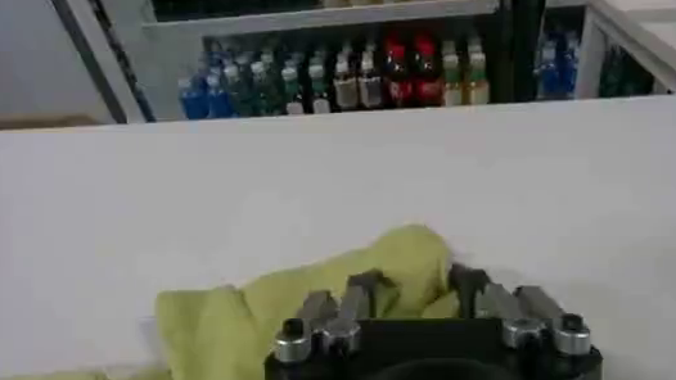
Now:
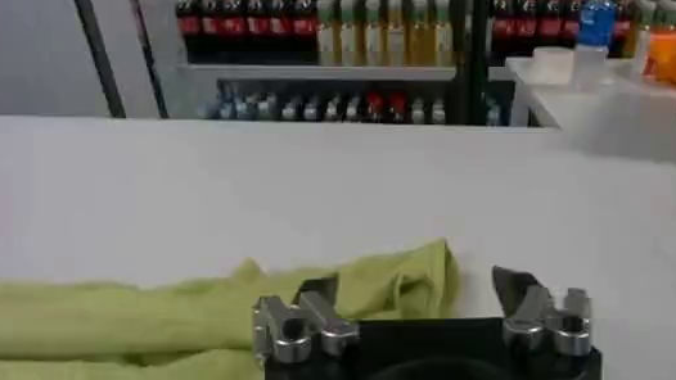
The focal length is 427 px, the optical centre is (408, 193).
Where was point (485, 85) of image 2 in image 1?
[538, 18]
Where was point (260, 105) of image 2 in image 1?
[254, 67]
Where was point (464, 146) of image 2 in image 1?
[586, 153]
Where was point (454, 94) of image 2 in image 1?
[494, 32]
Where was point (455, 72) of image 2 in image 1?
[498, 2]
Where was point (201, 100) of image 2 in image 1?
[181, 67]
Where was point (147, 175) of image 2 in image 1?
[15, 271]
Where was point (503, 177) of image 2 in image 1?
out of view
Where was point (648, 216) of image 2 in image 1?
out of view
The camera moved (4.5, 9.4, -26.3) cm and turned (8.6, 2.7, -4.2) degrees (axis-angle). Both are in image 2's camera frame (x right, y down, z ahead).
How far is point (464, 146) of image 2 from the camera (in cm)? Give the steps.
Same point in image 1: (586, 153)
Lens distortion: small
With the camera's turn undone = (586, 153) rotated by (-8.6, -2.7, 4.2) degrees = (563, 230)
Parallax in x = 563 - 464 = 99 px
Pixels from centre = 563 - 408 = 155 px
Depth = (focal length × move right - pixels from centre × move ahead) / parallax = (427 × 4.5 - 155 × (-26.3)) / 99 = (1921.5 - (-4076.5)) / 99 = 5998 / 99 = 60.6 cm
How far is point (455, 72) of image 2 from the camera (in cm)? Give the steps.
Same point in image 1: (498, 2)
Lens distortion: small
With the camera's turn undone = (498, 2) rotated by (-8.6, -2.7, 4.2) degrees = (484, 82)
Parallax in x = 484 - 455 = 29 px
Pixels from centre = 484 - 408 = 76 px
Depth = (focal length × move right - pixels from centre × move ahead) / parallax = (427 × 4.5 - 76 × (-26.3)) / 29 = (1921.5 - (-1998.8)) / 29 = 3920.3 / 29 = 135.2 cm
